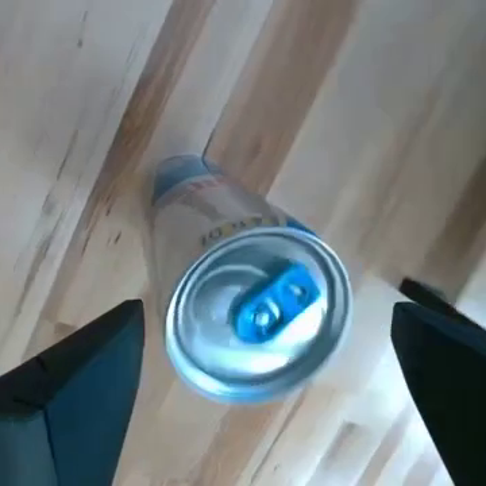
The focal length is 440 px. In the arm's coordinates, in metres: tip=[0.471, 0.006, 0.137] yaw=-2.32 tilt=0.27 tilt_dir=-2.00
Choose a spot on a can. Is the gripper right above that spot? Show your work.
Can: at (249, 277)
Going straight down, the gripper lands at: (257, 292)
Gap right in the image ~ -0.001 m
Gap up in the image ~ 0.003 m
Image right, in the arm's axes = (cos(yaw), sin(yaw)) = (cos(-2.32), sin(-2.32)) = (-0.681, -0.732)
Image up, in the arm's axes = (-sin(yaw), cos(yaw)) = (0.732, -0.681)
Move = gap right * image right + gap up * image up = -0.001 * (-0.681, -0.732) + 0.003 * (0.732, -0.681) = (0.003, -0.001) m
Target = tip + move = (0.471, 0.006) + (0.003, -0.001) = (0.474, 0.005) m
Length of the move = sqrt(0.003**2 + (-0.001)**2) = 0.003 m
Lined up (within 0.02 m)? 0.003 < 0.02, so yes
